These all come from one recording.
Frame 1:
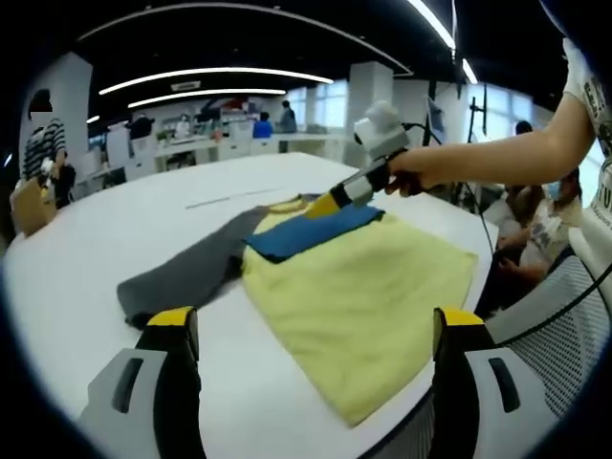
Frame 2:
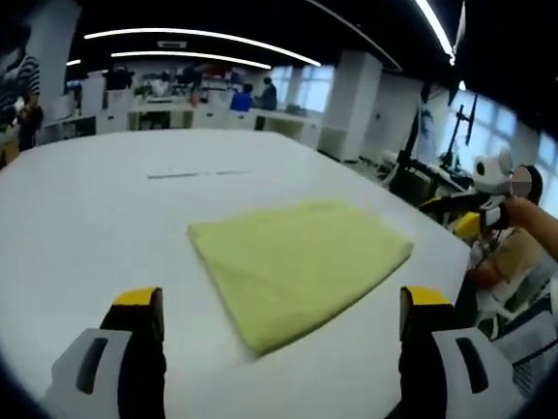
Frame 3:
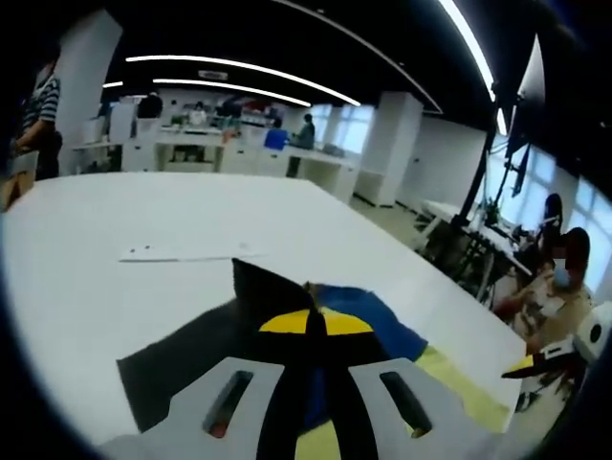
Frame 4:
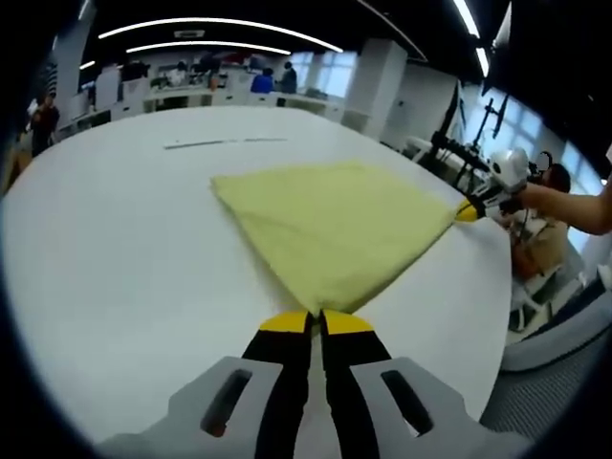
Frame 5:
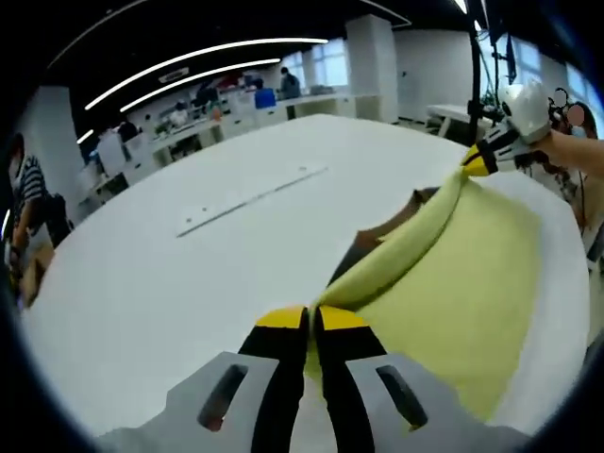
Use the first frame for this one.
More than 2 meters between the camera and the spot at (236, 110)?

yes

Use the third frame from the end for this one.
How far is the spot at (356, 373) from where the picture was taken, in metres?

0.05

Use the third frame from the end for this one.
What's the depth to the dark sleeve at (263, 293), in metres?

0.14

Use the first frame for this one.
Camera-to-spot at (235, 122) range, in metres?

2.19

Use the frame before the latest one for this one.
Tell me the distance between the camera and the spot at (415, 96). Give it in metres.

3.61

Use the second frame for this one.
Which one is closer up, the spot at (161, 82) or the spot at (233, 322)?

spot at (233, 322)

